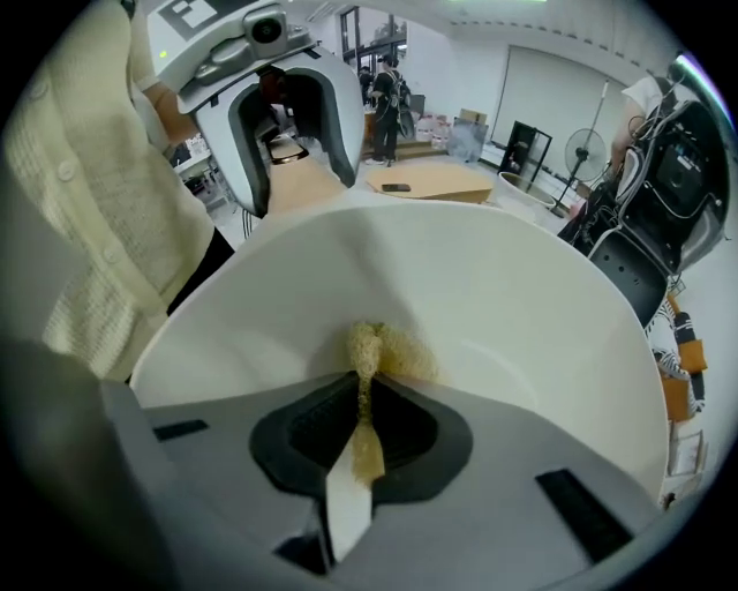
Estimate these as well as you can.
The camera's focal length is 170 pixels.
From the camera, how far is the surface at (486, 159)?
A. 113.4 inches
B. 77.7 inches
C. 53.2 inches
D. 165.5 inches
A
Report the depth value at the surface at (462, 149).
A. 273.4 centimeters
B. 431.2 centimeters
A
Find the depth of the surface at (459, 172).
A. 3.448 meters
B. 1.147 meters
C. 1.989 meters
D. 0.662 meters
B
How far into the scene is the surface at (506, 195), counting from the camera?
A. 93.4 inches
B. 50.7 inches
B
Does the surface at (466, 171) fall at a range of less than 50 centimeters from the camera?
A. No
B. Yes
A
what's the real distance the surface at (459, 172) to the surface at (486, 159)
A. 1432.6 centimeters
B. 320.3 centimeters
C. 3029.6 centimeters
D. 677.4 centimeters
B
